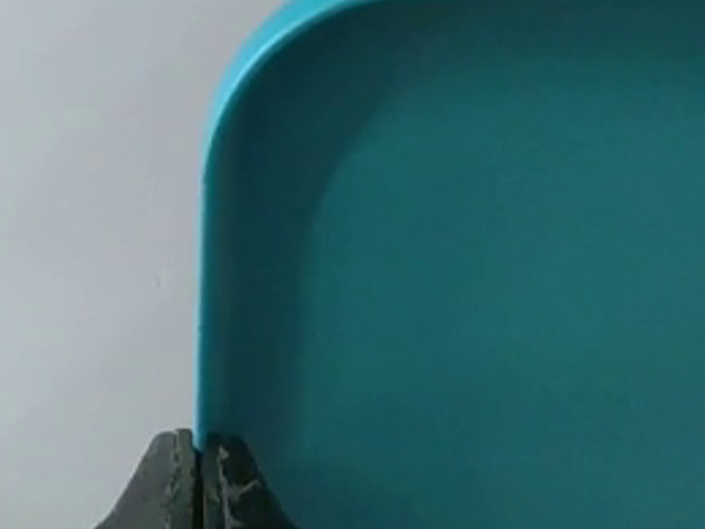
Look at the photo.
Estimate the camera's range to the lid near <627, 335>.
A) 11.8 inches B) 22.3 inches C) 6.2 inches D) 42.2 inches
C

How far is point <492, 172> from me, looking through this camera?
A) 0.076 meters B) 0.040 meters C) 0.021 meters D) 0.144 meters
D

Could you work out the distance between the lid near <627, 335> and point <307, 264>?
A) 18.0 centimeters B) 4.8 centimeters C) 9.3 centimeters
B

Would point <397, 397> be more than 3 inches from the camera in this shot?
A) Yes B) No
A

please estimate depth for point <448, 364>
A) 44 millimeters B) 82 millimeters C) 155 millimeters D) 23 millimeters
C

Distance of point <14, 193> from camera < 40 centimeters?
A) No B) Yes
A

